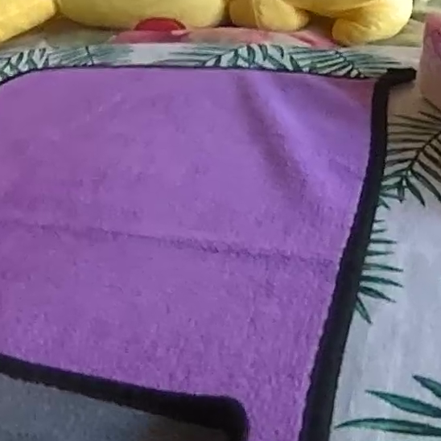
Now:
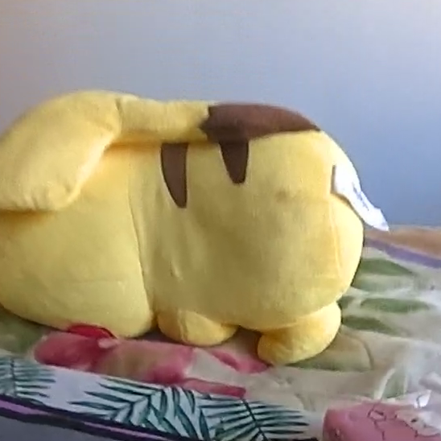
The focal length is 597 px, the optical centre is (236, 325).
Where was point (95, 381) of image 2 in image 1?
[176, 46]
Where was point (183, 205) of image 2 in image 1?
out of view
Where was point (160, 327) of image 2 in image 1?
[232, 16]
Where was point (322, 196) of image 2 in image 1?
out of view
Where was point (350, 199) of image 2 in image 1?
out of view
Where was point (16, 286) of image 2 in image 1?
out of view
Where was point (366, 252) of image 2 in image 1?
out of view
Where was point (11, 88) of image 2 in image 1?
out of view
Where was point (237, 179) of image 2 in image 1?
out of view
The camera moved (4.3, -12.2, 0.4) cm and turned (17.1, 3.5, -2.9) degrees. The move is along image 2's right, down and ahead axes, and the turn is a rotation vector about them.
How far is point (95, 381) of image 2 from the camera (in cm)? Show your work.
Match in image 1: (176, 46)
Lens distortion: too large to triangulate
Depth by eye ≈ 43.8 cm
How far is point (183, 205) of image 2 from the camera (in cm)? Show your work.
Match in image 1: out of view, so can't triangulate
Depth by eye ≈ 48.9 cm
